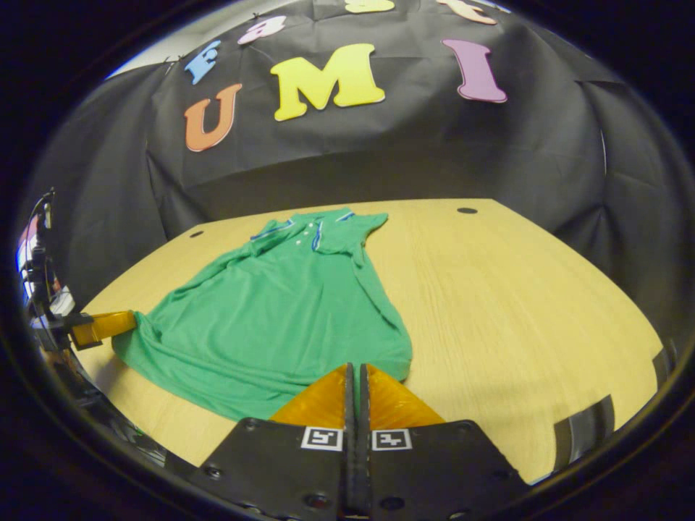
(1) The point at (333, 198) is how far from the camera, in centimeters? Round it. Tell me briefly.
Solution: I'd estimate 70cm.
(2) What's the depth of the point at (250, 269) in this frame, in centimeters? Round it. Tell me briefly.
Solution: Depth: 38cm.
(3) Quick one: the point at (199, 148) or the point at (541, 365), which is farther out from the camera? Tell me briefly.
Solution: The point at (199, 148).
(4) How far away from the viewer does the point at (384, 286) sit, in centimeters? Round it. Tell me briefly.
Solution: Approximately 29cm.
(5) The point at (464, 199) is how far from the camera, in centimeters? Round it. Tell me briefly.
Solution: That's 62cm.
